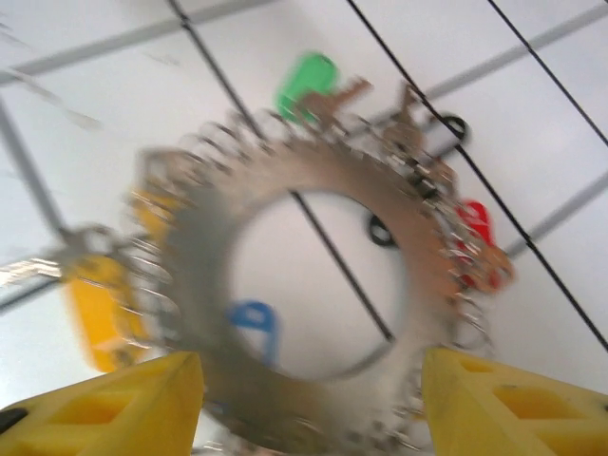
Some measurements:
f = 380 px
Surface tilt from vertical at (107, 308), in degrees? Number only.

89

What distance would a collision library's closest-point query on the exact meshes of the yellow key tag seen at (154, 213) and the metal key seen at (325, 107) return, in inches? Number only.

3.0

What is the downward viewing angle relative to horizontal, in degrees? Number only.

69

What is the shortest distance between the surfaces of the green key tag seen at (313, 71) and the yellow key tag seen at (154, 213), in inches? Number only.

2.8

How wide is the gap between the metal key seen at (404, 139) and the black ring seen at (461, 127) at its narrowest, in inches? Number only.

0.7

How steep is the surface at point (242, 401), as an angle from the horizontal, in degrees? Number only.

12

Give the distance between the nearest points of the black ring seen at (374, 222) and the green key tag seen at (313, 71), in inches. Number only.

2.5

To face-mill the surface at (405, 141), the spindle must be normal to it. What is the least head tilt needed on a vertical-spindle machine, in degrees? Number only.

7

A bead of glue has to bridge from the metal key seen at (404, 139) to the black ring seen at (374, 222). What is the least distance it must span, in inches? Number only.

1.5

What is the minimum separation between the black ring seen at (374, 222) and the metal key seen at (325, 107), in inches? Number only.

2.0

